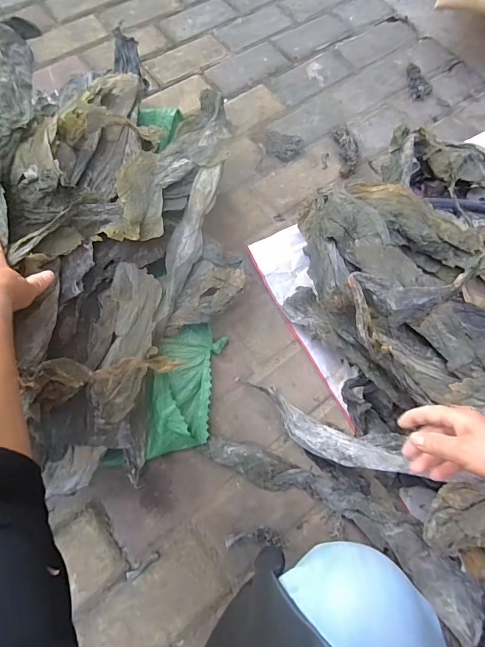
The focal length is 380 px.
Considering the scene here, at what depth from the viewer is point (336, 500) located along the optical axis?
591 millimetres

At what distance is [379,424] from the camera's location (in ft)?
2.003

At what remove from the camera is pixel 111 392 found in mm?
545

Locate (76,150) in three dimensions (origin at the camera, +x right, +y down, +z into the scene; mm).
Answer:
(-254, -266, 562)

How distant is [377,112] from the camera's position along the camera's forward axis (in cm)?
81.9

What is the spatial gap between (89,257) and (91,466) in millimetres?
277

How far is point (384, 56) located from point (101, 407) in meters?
0.978

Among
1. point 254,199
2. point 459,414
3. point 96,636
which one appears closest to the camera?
point 459,414

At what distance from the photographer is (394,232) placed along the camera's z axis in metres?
0.591

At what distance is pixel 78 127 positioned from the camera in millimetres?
533

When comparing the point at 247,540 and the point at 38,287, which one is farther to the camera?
the point at 247,540

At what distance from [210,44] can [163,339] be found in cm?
73.4

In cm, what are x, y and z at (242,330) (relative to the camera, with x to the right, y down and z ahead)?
(0.0, 1.0, 67.6)

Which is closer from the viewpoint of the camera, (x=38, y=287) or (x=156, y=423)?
(x=38, y=287)

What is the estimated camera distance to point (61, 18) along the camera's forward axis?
0.851 m

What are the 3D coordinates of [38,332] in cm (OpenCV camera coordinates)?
(-26.1, 1.0, 49.0)

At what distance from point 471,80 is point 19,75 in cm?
94.4

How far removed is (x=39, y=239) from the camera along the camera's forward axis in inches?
18.50

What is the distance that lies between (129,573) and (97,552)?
53mm

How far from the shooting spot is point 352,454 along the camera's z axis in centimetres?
55.7

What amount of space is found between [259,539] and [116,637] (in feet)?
0.715

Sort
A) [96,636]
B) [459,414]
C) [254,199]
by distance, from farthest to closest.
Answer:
[254,199]
[96,636]
[459,414]
